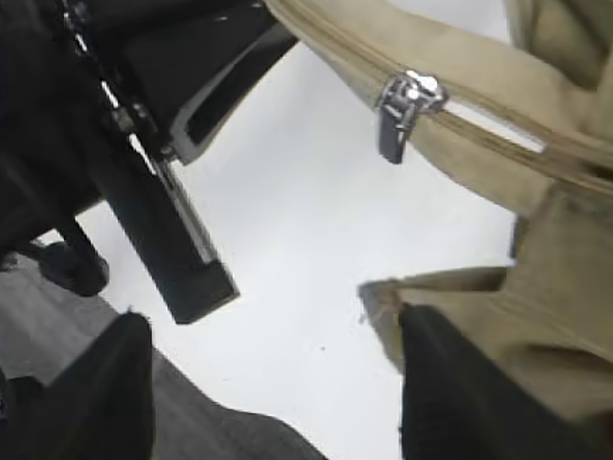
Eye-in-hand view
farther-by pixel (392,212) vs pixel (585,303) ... 0.224 meters
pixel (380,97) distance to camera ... 0.180 meters
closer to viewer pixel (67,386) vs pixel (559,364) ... Pixel (67,386)
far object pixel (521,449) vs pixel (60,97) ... Pixel (60,97)
